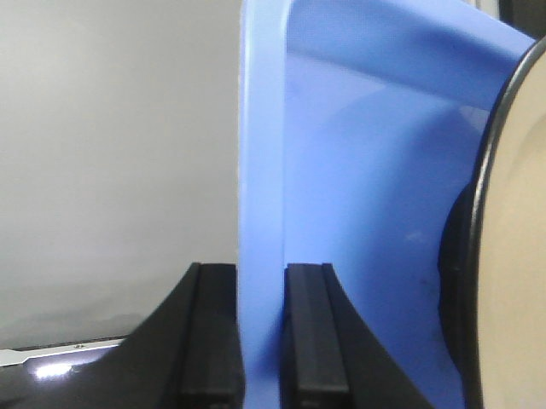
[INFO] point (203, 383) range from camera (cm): 7.4
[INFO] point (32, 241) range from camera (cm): 103.1
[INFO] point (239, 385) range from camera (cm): 7.9
